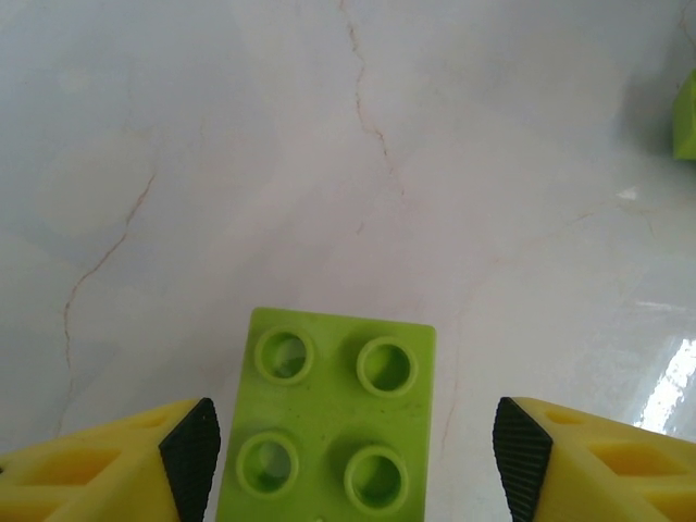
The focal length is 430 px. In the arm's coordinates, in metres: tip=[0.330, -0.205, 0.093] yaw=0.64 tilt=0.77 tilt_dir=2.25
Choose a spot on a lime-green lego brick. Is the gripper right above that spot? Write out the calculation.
Lime-green lego brick: at (332, 402)
Going straight down, the gripper lands at: (355, 419)
Error right in the image ~ -0.003 m
Error up in the image ~ 0.003 m
Image right, in the arm's axes = (cos(yaw), sin(yaw)) = (cos(0.64), sin(0.64)) = (0.802, 0.597)
Image up, in the arm's axes = (-sin(yaw), cos(yaw)) = (-0.597, 0.802)
Move = error right * image right + error up * image up = -0.003 * (0.802, 0.597) + 0.003 * (-0.597, 0.802) = (-0.004, 0.001) m
Goal = tip + move = (0.330, -0.205) + (-0.004, 0.001) = (0.326, -0.204) m
Distance to move = sqrt((-0.004)**2 + 0.001**2) = 0.004 m
Lined up (within 0.02 m)? 0.004 < 0.02, so yes
